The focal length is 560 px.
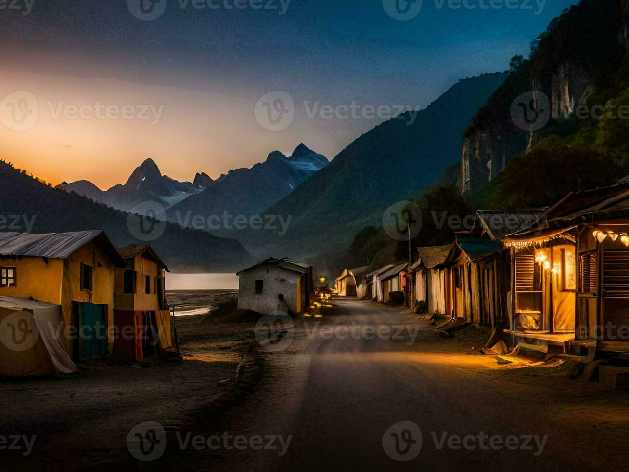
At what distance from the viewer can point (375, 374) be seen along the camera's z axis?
50.1ft

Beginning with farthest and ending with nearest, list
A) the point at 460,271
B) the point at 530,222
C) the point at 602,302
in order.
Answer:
the point at 460,271 > the point at 530,222 > the point at 602,302

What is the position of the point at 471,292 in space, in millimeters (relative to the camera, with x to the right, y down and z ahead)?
(8019, 2893, 28868)

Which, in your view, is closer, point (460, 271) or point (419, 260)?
point (460, 271)

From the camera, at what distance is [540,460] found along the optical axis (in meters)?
7.25

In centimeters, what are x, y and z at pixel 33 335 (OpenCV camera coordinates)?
(-873, 311, 1739)

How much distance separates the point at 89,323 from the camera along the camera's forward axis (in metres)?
21.0

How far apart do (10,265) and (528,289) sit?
19100mm

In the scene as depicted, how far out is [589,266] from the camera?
1736 centimetres

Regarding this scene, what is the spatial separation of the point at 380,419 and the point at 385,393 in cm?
271

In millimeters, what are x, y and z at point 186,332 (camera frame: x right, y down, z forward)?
(-8412, 6364, 36991)

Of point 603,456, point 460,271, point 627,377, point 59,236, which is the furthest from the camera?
point 460,271

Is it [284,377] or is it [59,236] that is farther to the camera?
[59,236]

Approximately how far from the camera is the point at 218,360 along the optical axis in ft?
77.2

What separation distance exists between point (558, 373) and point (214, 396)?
29.2 feet

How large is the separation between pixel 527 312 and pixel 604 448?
13586 mm

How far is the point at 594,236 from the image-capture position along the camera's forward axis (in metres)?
15.6

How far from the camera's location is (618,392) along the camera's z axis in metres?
12.0

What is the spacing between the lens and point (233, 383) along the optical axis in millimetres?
14007

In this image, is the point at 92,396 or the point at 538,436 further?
the point at 92,396

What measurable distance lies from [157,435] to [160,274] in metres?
21.2

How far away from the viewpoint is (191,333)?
36.1 metres

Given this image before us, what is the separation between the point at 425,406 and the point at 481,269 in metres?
17.2
